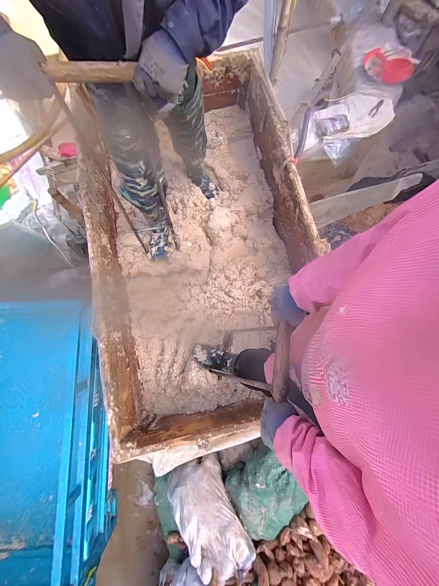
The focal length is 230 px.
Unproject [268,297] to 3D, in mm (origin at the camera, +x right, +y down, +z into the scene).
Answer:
(274, 27, 1251)

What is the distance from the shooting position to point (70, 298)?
5.929 ft

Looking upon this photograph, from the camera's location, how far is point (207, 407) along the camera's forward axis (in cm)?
109.6

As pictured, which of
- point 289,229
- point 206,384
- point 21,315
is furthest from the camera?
point 21,315

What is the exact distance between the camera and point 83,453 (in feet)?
4.192

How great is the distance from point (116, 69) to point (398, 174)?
7.497 ft

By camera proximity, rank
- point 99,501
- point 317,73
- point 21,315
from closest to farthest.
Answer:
point 99,501 < point 21,315 < point 317,73

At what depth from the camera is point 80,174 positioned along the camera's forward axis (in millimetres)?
1066

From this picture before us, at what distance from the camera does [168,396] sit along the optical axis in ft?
3.828

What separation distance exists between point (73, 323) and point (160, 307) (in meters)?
1.093

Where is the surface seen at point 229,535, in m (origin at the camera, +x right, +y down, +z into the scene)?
(0.062, 1.550, 1.443)

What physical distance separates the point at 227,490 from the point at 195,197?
2.035 m

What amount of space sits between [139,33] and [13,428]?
7.720 ft

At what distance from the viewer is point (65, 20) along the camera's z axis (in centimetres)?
45.0

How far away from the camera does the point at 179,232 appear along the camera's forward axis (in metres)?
1.285

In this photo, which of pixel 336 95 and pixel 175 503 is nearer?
pixel 175 503

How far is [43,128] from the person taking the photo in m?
1.671

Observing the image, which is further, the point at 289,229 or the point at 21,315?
the point at 21,315

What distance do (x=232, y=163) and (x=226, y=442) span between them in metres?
1.508

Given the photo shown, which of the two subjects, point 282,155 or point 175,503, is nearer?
point 282,155

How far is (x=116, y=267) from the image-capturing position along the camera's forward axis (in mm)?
1165

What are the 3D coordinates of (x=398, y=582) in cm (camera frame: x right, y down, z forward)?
(14.9, 24.0, 18.7)

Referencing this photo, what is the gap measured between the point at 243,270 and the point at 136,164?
72.1cm
